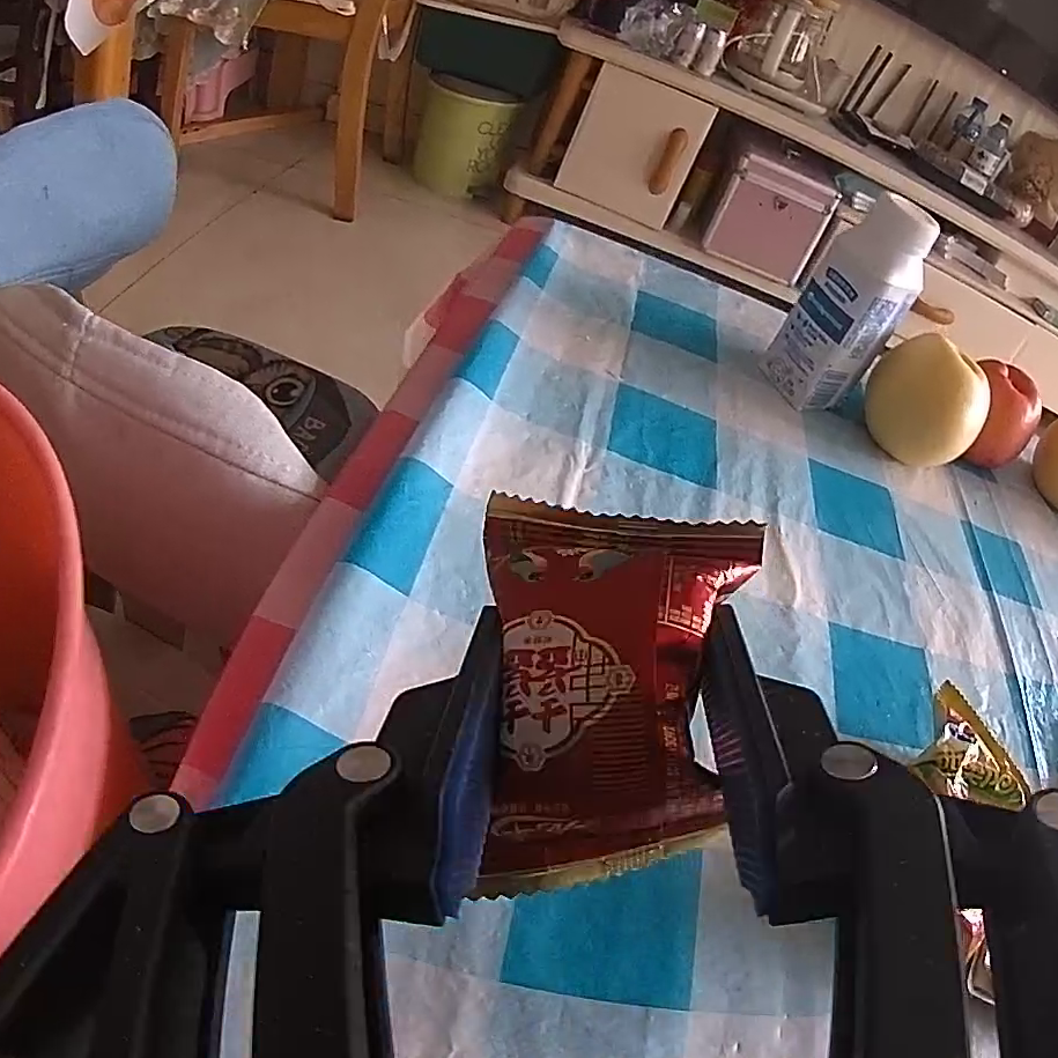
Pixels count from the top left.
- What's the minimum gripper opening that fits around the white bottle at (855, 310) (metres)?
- About 0.06 m, judging by the image.
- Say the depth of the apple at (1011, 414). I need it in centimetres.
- Approximately 42 cm.
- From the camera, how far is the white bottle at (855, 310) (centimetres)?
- About 37 cm from the camera.
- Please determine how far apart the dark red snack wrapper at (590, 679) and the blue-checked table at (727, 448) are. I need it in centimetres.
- The distance is about 26 cm.
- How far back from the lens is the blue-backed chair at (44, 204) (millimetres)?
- The depth is 341 mm.
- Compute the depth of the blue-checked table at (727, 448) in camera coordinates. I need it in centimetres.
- Roughly 36 cm.
